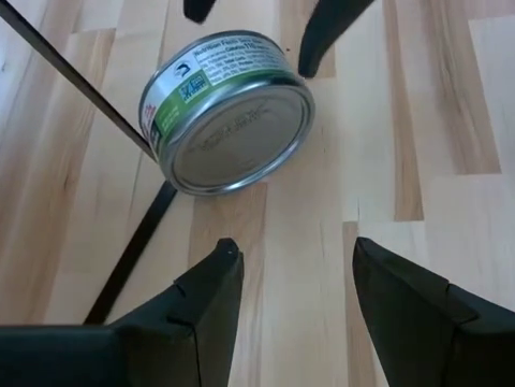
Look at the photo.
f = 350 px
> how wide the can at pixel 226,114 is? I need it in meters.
Something like 0.073 meters.
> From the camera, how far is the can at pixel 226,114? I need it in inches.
That's 5.9 inches.
